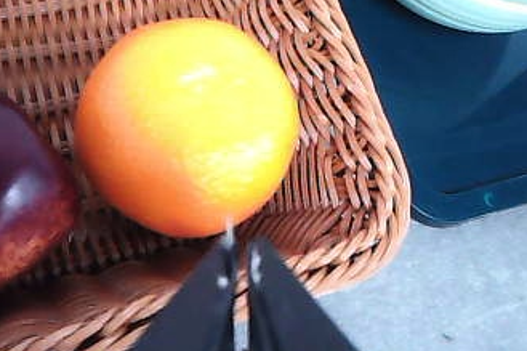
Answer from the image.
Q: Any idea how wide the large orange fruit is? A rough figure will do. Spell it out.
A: seven centimetres
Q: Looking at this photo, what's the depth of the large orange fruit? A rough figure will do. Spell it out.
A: twenty-three centimetres
